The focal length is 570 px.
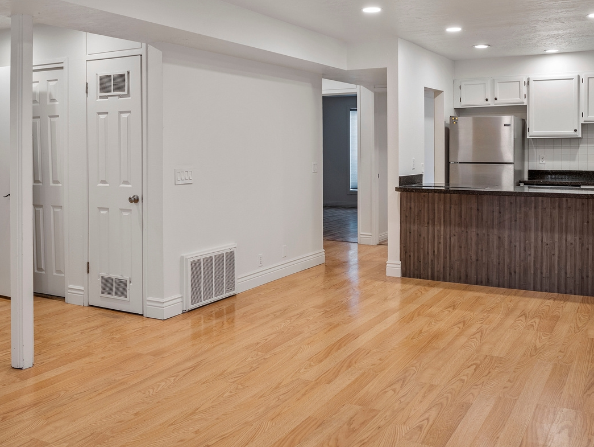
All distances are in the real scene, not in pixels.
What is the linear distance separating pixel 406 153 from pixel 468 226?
41.4 inches

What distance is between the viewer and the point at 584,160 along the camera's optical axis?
696 cm

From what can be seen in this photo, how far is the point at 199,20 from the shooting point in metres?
4.20

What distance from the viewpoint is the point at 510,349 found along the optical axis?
3.75 metres

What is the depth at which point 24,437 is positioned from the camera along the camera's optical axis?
8.63 feet

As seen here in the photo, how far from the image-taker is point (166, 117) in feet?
14.8

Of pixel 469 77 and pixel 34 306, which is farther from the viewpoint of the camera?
pixel 469 77

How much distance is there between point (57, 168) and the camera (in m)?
5.09

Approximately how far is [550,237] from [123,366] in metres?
3.90

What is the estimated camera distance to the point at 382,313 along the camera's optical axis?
183 inches

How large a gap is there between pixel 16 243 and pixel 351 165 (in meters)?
10.1

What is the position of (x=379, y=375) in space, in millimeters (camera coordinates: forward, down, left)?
(3334, 893, -488)

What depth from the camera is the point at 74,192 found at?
4.97 metres

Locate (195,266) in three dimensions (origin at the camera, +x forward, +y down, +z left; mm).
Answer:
(4787, 358, 847)

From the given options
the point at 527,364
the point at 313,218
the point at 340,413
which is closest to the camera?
the point at 340,413

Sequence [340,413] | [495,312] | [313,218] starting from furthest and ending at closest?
[313,218] → [495,312] → [340,413]

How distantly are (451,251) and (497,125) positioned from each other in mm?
1810

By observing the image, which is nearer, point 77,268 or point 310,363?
point 310,363

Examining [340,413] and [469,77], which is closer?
[340,413]

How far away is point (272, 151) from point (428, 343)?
2756mm

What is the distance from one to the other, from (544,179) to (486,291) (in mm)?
2459

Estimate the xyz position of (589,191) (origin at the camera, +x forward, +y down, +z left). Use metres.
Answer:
(5.25, -0.30, -2.71)

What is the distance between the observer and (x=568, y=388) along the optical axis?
10.1ft
